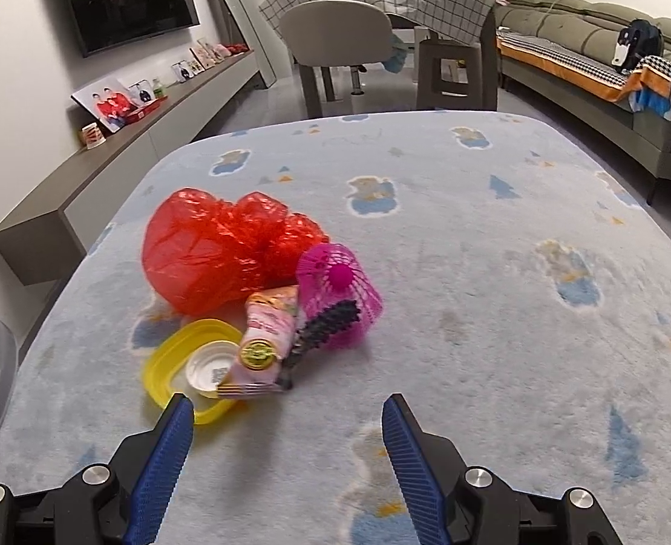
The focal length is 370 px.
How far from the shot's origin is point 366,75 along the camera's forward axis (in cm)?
309.2

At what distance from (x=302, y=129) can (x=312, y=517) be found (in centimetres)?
56.3

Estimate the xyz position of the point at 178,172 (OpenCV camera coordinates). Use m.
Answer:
(-0.236, -0.160, 0.524)

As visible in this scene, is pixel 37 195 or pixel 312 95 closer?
pixel 37 195

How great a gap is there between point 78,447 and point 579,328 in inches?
14.84

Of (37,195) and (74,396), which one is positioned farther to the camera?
(37,195)

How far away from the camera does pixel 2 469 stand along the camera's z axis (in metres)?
0.171

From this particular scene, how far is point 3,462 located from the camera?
0.577 ft

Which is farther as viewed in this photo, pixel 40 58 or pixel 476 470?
pixel 40 58

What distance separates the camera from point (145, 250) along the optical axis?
10.31 inches

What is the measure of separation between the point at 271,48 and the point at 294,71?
0.431 meters

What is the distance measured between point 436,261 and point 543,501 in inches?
9.71

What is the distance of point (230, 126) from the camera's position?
2.225 metres

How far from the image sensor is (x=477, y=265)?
296 millimetres

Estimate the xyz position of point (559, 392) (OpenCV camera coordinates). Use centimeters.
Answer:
(14.8, 7.1, 19.9)

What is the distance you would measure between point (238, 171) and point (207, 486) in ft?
1.357

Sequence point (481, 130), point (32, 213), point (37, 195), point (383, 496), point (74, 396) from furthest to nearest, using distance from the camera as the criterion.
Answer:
1. point (37, 195)
2. point (32, 213)
3. point (481, 130)
4. point (74, 396)
5. point (383, 496)

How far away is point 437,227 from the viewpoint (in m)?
0.340

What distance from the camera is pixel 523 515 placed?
6.5 centimetres

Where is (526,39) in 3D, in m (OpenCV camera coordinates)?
(1.369, -1.647, 1.969)

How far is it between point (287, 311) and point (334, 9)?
1.062 m

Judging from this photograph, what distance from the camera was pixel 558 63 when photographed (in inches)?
60.16

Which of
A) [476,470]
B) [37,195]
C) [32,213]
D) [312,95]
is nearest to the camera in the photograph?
[476,470]
